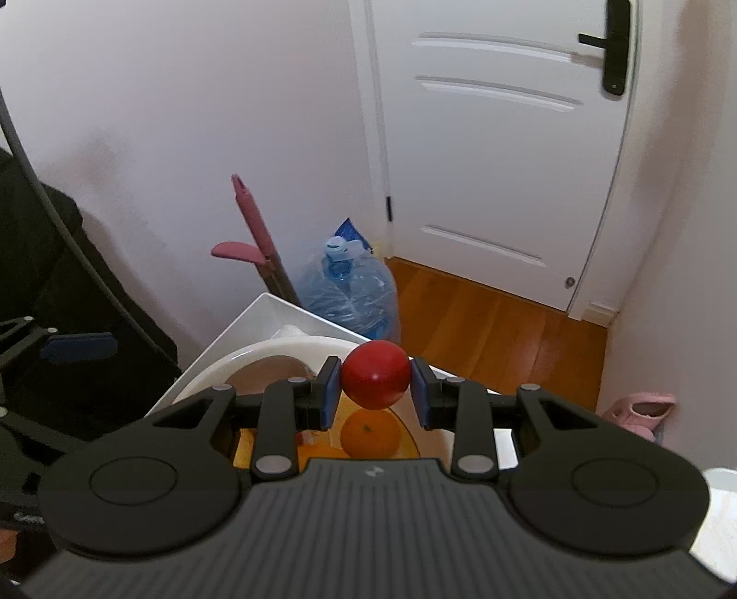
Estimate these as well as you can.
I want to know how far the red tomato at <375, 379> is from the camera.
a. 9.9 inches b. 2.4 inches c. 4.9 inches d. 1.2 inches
c
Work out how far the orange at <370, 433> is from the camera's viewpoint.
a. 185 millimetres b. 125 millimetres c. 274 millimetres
a
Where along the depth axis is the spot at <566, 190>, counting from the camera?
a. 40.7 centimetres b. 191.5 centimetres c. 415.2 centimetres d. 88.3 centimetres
d
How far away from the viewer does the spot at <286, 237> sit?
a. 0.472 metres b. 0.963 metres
b
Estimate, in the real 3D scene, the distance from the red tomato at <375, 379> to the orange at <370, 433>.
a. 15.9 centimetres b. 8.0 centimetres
b
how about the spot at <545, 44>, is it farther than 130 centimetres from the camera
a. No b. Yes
a
